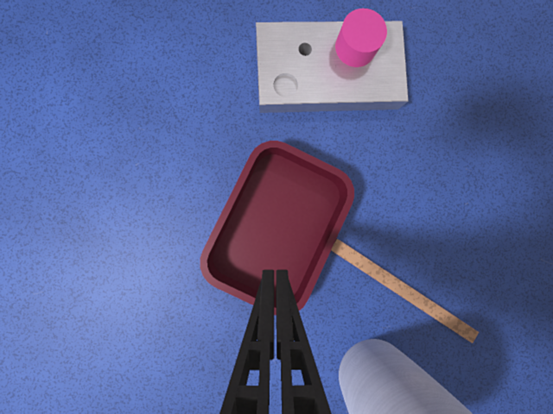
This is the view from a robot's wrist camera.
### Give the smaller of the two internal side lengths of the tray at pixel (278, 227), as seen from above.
~75 millimetres.

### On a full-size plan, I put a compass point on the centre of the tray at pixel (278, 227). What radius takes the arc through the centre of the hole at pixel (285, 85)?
~114 millimetres.

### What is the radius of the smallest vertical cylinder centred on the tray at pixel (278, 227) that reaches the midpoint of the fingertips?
~24 millimetres.

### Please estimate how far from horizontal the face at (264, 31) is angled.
~0°.

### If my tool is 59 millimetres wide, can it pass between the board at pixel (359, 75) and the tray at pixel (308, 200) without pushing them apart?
No.

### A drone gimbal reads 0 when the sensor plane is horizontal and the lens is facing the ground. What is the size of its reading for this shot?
~4°.

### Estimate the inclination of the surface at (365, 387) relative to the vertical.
~2°.

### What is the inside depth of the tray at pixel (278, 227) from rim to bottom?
~20 millimetres.

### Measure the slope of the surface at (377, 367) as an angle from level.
~87°.

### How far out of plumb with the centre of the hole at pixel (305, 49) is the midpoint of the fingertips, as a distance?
~170 millimetres.

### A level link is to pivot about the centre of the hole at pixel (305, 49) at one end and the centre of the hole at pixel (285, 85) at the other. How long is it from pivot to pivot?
~34 millimetres.

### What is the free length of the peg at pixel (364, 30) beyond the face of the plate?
~18 millimetres.

